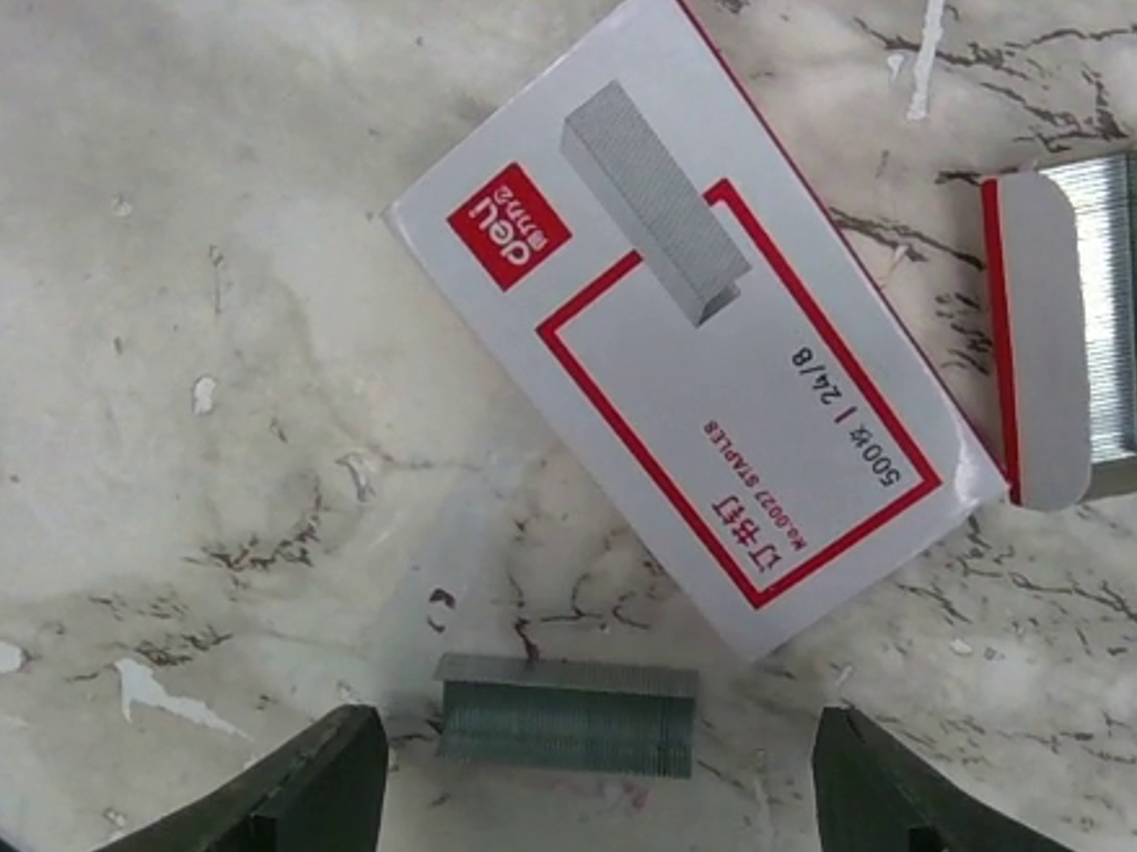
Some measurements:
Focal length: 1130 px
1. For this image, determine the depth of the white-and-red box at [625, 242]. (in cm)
About 12.3cm.
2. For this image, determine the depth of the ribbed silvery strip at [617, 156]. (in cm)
About 12.0cm.
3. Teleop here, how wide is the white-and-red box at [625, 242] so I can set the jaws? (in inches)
About 1.5in.
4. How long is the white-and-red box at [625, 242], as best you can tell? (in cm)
About 6.8cm.
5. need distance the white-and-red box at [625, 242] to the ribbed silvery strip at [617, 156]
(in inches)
About 0.3in.
